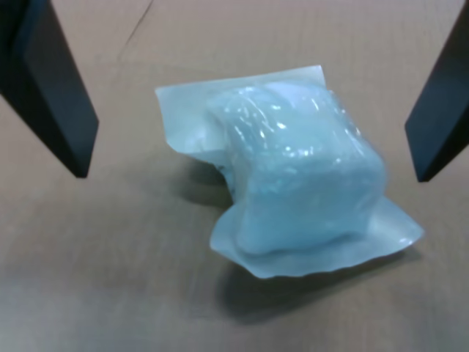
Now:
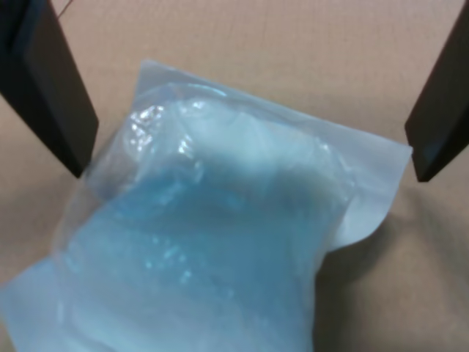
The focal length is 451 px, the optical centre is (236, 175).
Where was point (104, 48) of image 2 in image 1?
[173, 50]
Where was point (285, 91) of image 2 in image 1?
hidden
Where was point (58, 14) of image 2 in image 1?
[136, 21]
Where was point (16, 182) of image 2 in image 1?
[119, 148]
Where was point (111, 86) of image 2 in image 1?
[181, 80]
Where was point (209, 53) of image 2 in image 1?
[255, 56]
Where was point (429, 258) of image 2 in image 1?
[416, 213]
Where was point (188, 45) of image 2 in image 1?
[238, 49]
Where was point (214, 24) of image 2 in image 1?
[258, 32]
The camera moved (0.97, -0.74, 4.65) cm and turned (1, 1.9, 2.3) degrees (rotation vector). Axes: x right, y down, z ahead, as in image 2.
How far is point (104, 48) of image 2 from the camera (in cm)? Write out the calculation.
Same point in image 1: (173, 50)
Lens distortion: small
With the camera's turn undone = (173, 50) rotated by (-1, -1.9, -2.3) degrees = (153, 61)
Shift in x = 153 - 104 = 49 px
Pixels from centre = 153 - 236 = -83 px
Depth = (focal length × move right - pixels from centre × move ahead) / shift = (451 × 0.97 - (-83) × 4.65) / 49 = (437.47 - (-385.95)) / 49 = 823.42 / 49 = 16.8 cm
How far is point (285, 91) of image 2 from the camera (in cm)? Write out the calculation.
Same point in image 1: hidden, so can't triangulate
Estimated depth ≈ 15.7 cm
